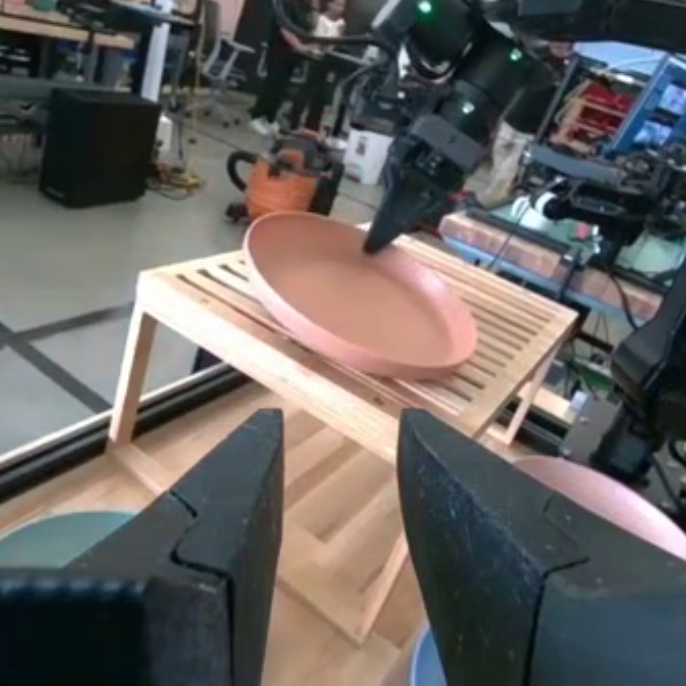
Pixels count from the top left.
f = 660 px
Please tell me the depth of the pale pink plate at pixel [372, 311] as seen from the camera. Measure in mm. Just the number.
510
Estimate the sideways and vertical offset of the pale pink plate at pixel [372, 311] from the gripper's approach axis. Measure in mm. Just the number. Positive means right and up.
53, -109
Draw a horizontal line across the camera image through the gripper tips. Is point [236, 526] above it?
no
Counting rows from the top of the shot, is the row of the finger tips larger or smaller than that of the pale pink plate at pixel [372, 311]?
larger
